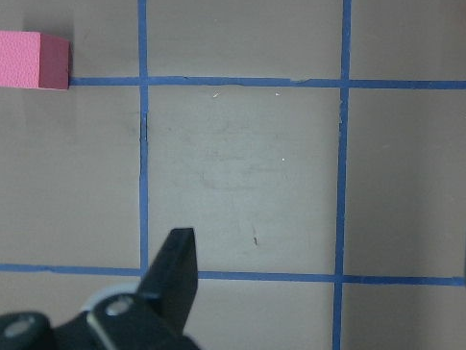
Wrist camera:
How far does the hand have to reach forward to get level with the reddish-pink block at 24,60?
32.2 centimeters
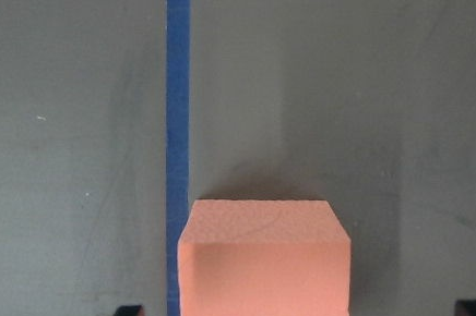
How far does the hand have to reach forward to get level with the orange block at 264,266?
0.7 centimeters
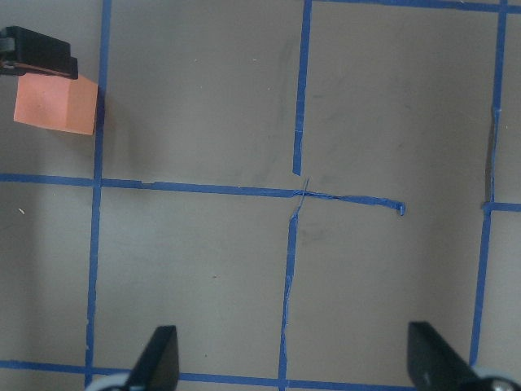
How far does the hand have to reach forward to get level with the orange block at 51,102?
24.9 centimeters
